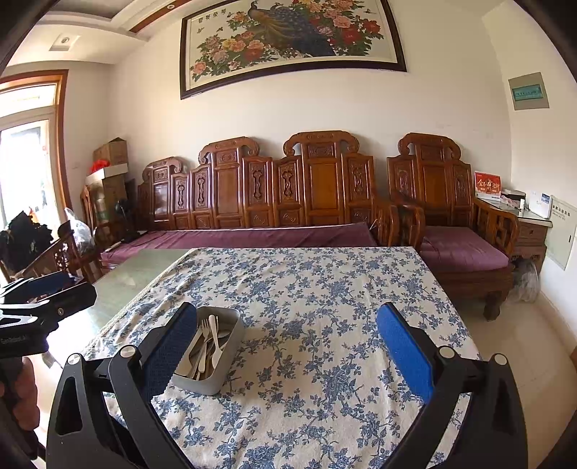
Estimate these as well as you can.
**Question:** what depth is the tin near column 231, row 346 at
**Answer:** 0.408 m from the camera.

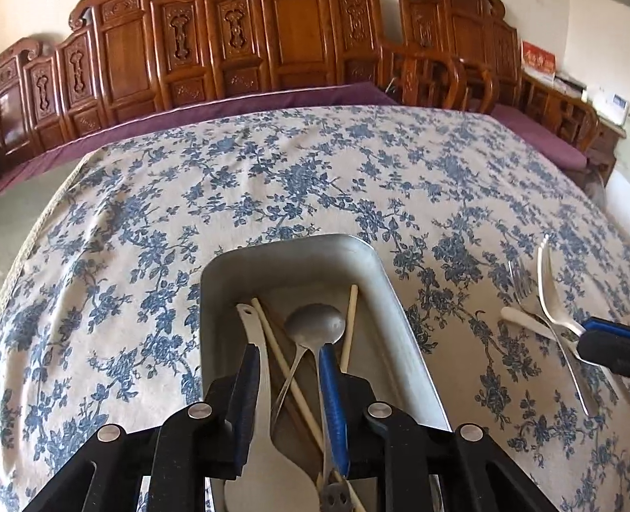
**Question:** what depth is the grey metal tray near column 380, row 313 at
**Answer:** 0.219 m from the camera.

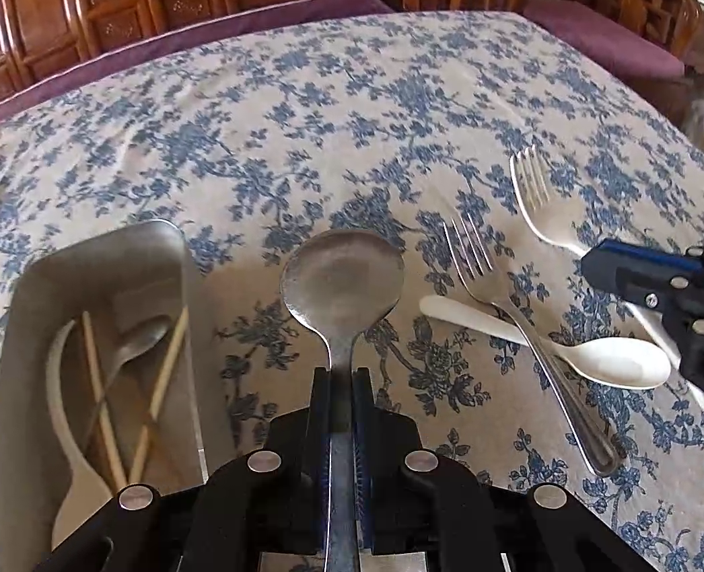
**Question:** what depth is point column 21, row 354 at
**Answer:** 0.183 m from the camera.

